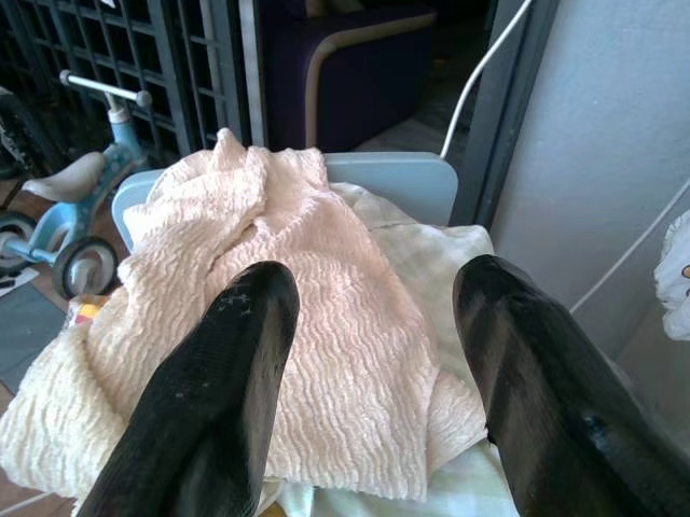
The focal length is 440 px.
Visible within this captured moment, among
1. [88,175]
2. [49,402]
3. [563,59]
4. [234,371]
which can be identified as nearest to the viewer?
[234,371]

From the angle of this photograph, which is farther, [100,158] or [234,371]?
[100,158]

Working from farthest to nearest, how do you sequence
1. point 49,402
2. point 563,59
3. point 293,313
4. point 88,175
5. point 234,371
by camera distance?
point 88,175
point 563,59
point 49,402
point 293,313
point 234,371

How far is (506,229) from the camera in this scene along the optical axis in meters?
0.917

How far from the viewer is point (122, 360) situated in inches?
8.22

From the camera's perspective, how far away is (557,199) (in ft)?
2.733

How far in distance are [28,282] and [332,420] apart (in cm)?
126.4

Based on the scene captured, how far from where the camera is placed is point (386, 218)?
0.407 m

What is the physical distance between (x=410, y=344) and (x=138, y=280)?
0.503 ft

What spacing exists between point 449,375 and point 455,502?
0.203 ft

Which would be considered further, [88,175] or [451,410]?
[88,175]

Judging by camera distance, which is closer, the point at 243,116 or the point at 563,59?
the point at 563,59

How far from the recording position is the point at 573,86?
0.728 meters

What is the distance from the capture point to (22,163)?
1.286 m

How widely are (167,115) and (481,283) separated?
1.414m

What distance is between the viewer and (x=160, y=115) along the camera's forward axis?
1327 mm

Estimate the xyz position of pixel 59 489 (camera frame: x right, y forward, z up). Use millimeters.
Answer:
(-124, 189, -100)

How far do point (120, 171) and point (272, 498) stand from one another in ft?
4.065

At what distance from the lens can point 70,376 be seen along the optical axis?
0.200 meters

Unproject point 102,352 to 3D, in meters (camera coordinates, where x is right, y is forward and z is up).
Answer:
(-0.118, 0.210, -0.046)

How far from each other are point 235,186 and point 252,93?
0.947 meters

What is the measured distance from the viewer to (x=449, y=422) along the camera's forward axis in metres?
0.223

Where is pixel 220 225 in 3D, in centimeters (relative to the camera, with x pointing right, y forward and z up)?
(-8.8, 30.0, 2.0)
